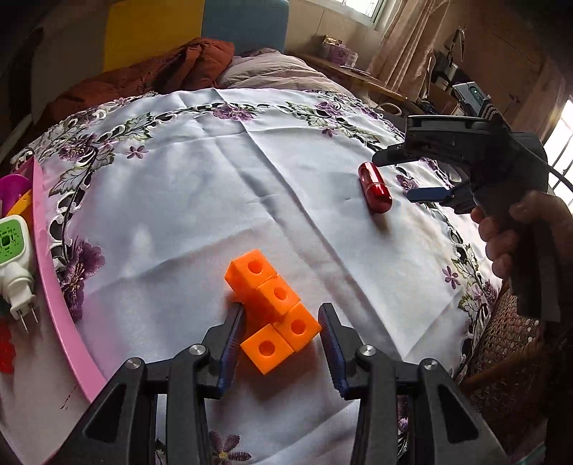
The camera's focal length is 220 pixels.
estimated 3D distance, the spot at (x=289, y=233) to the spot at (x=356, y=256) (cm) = 5.8
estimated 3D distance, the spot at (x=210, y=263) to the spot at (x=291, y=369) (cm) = 8.3
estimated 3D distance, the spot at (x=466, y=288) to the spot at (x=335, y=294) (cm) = 18.5
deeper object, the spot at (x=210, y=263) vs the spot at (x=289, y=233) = spot at (x=289, y=233)
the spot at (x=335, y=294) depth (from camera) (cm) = 14.8
